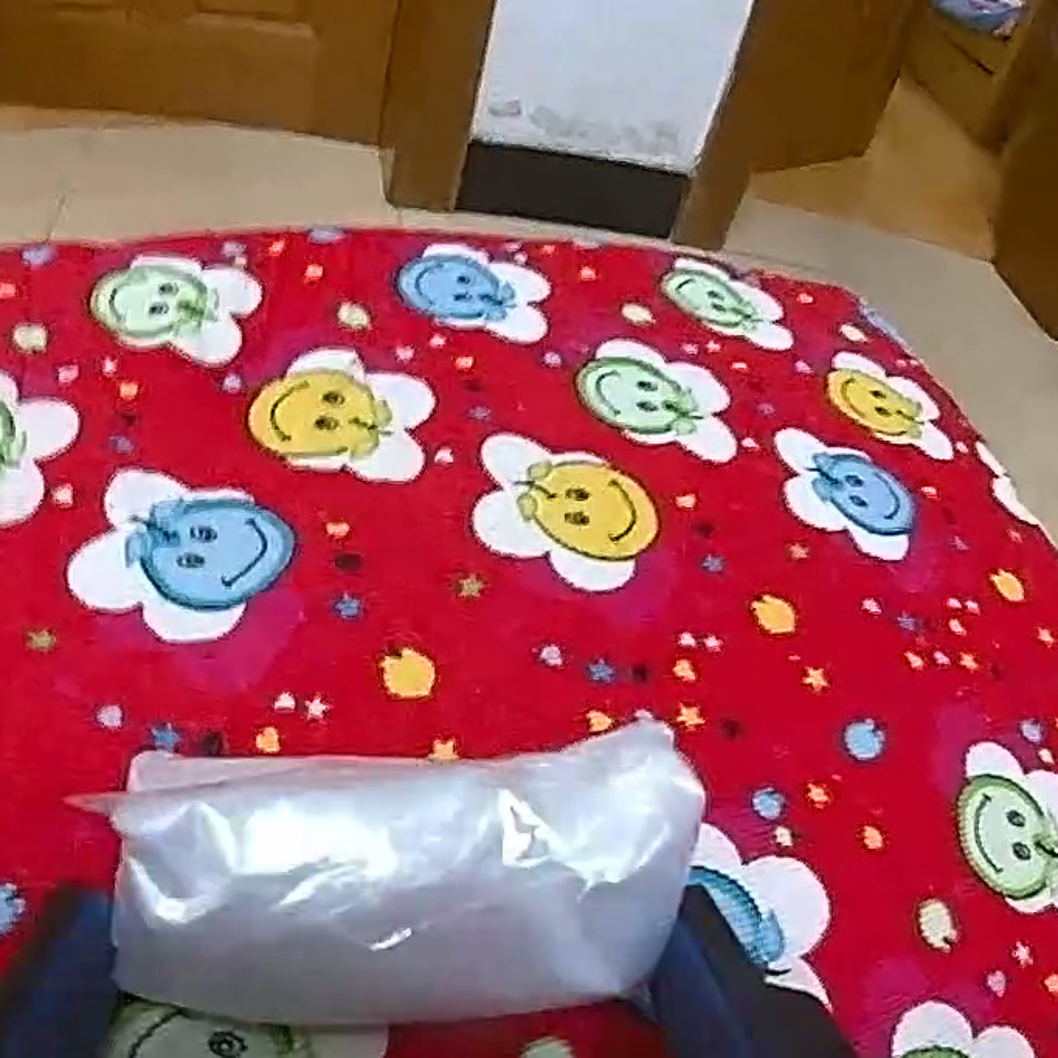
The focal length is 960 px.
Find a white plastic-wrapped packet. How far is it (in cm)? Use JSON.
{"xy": [278, 888], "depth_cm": 10.2}
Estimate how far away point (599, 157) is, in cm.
125.1
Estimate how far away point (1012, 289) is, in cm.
161.0
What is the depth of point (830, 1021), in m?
0.085
